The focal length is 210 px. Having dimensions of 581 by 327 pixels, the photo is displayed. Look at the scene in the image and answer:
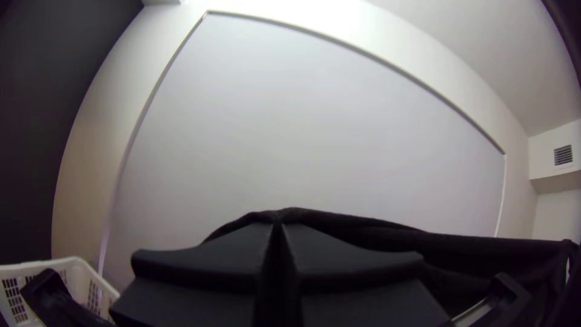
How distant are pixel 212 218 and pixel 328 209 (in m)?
0.402

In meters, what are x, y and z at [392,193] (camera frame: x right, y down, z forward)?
(0.425, 0.095, 0.674)

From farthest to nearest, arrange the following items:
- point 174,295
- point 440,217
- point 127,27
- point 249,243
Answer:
point 127,27
point 440,217
point 249,243
point 174,295

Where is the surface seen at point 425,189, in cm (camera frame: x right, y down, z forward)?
(59.1, 8.6, 66.7)

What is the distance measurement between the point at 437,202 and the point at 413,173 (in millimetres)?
179

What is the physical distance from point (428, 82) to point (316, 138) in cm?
62.9

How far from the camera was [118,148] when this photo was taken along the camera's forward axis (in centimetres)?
71.8

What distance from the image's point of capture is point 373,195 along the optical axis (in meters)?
0.678

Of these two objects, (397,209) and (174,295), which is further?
(397,209)

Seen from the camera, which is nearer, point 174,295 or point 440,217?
point 174,295

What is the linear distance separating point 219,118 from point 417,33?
1.090m

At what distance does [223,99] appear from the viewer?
0.738 meters

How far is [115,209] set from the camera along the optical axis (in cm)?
69.6

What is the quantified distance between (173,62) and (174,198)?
59.6 cm

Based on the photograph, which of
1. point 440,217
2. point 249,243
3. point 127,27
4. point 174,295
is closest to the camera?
point 174,295

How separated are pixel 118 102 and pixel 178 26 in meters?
0.481

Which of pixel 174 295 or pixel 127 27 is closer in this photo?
pixel 174 295

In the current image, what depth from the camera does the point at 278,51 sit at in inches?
29.78

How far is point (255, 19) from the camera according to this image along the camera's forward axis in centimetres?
78.0

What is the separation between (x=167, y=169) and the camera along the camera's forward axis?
0.712 meters

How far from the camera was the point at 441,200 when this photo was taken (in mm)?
658

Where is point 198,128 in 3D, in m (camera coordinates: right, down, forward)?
(-0.288, -0.146, 0.728)

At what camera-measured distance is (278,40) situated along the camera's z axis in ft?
2.507
